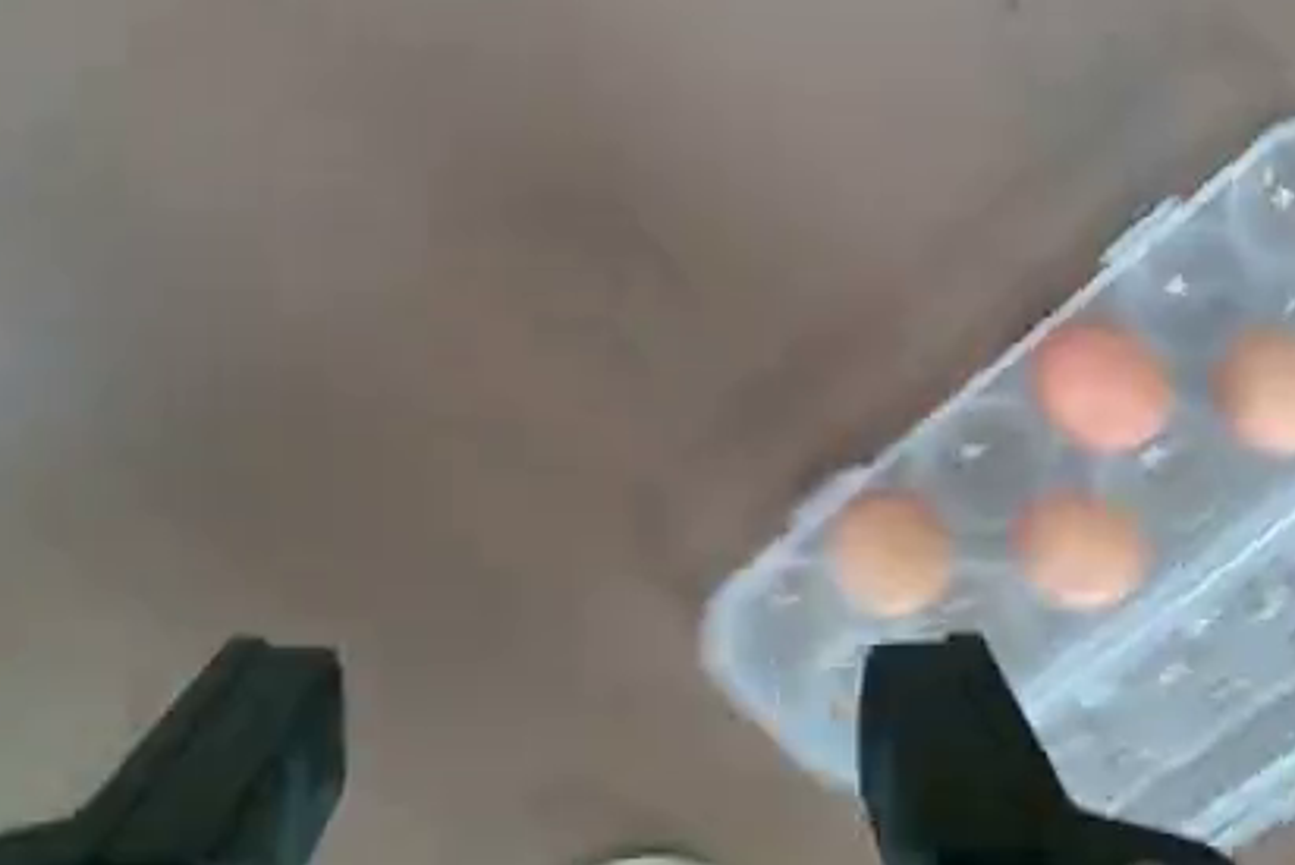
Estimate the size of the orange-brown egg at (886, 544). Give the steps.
Actual span ≈ 4.6 cm
Edge pixels: (861, 494), (920, 612)
Span in the image = √((920 − 861)² + (612 − 494)²) = 132 px
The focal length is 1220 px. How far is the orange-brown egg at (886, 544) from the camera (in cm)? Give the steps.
Depth = focal length × actual span ÷ span in the image = 1220 × 4.6 ÷ 132 = 42.5 cm
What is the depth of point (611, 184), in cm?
44.6
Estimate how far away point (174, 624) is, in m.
0.503
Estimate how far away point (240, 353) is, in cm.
46.9
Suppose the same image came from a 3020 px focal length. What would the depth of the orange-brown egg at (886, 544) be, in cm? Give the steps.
Depth = focal length × actual span ÷ span in the image = 3020 × 4.6 ÷ 132 = 105.2 cm
